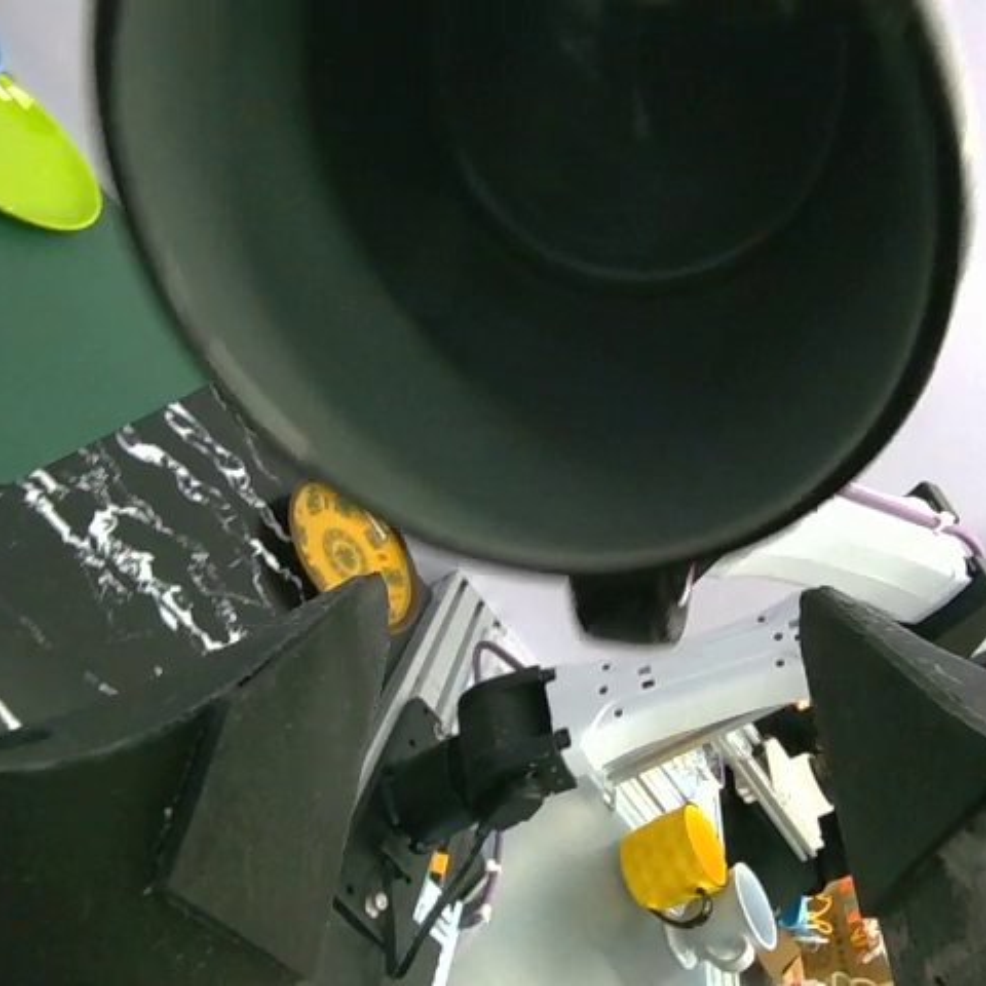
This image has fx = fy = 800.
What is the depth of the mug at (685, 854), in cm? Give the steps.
Real size ≈ 10.4 cm
Edges: (626, 878), (720, 841)
Size in the image = sqrt((720 - 626)^2 + (878 - 841)^2) = 101 px
Distance from the camera = focal length * real size / size in the image = 800 * 10.4 / 101 = 82.4 cm
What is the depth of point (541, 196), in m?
0.151
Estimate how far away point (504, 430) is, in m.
0.122
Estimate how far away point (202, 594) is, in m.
0.525
